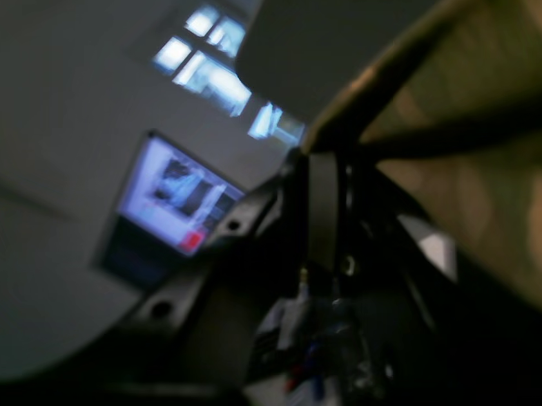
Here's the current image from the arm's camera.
Input: What is the depth value of the point at (204, 221)? Use cm. No need to be exact. Spell it out.
Output: one hundred eight centimetres
Input: What is the depth value of the point at (323, 94)? Use cm. No need to be exact. Spell it out.
Output: seventy-five centimetres
Input: What is the depth value of the point at (196, 230)? Use cm. No need to be exact. Spell it out.
Output: one hundred eleven centimetres
Input: What is the depth value of the point at (19, 367)? Use cm. No need to be exact. Spell it out.
Output: one hundred sixty-four centimetres
